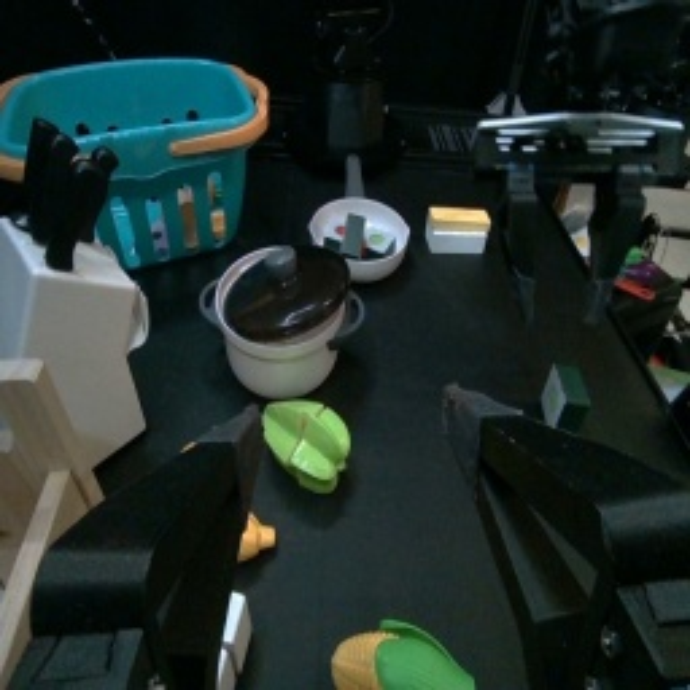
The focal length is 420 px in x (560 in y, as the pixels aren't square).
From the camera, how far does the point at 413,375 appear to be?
1.414 feet

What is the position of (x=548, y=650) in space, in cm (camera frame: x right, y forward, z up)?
(3.8, 7.9, -4.3)

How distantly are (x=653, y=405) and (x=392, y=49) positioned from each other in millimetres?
631

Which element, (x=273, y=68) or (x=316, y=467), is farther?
(x=273, y=68)

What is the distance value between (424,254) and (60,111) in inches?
19.08

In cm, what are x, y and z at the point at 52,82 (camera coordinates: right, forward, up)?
(-36.2, 51.5, 24.6)

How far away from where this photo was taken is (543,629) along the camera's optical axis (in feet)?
0.260

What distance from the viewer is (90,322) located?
30.0cm

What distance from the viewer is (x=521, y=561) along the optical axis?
87 mm

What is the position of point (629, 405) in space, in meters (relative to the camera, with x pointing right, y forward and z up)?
(0.284, 0.420, -0.043)

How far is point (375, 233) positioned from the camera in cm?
54.9

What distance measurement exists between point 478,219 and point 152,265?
0.413 meters

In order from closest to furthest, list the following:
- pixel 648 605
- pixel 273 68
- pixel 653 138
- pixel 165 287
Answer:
pixel 648 605 → pixel 653 138 → pixel 165 287 → pixel 273 68

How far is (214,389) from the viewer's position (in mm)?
410

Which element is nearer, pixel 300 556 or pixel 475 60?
pixel 300 556

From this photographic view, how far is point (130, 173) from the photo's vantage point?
432 mm

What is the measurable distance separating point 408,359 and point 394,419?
0.209 feet

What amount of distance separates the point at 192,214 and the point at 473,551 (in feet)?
1.314

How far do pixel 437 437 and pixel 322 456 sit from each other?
0.114 metres

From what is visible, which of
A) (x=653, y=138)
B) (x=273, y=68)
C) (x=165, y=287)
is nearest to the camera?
(x=653, y=138)

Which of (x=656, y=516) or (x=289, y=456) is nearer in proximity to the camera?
(x=656, y=516)

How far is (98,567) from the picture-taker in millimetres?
59

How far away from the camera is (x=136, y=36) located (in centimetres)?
74.7
